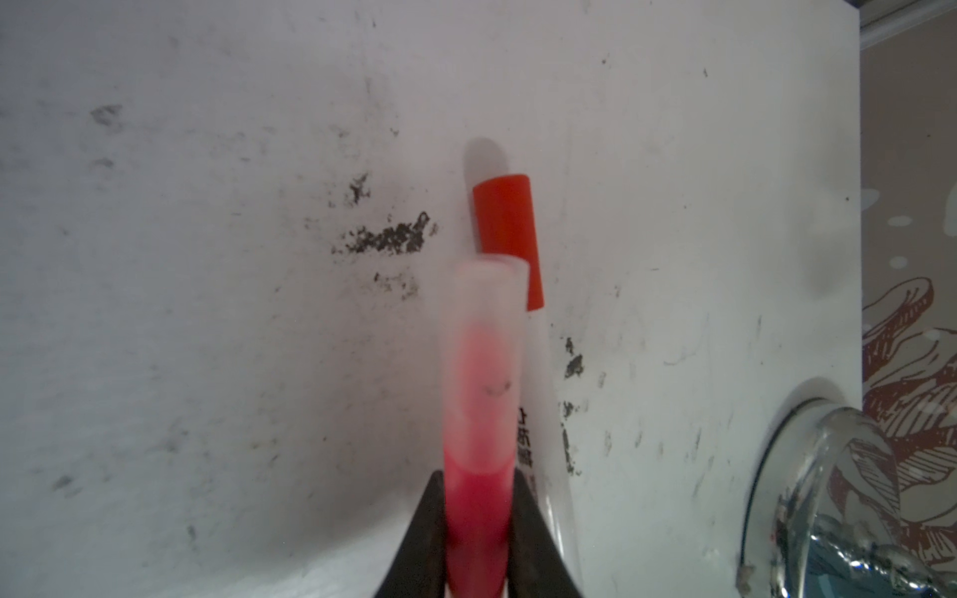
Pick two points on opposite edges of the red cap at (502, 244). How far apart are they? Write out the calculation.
Actual size ≈ 1.7 cm
Opposite edges: (480, 247), (537, 241)
Size in pixels = √((537 - 480)² + (247 - 241)²) = 57 px
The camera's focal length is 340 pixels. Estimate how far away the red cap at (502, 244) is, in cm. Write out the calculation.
Depth = focal length × actual size / size in pixels = 340 × 1.7 / 57 = 10.1 cm
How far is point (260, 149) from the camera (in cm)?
8.4
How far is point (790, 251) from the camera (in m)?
0.196
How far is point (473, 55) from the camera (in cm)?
10.8
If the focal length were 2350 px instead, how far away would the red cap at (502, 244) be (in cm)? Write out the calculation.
Depth = focal length × actual size / size in pixels = 2350 × 1.7 / 57 = 70.1 cm
